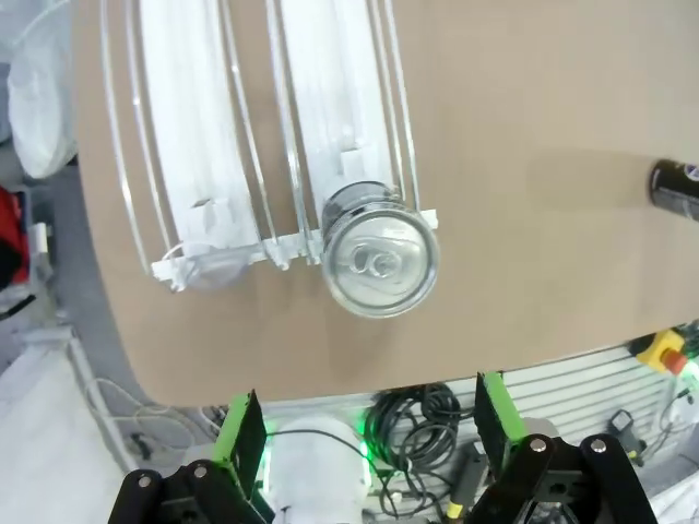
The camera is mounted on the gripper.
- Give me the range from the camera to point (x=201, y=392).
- 14.6 in
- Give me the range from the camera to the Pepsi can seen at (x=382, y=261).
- 7.2 in
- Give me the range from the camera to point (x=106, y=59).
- 9.8 in
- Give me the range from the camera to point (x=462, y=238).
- 13.3 in
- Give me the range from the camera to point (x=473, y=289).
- 14.1 in
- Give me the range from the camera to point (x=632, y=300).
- 15.2 in
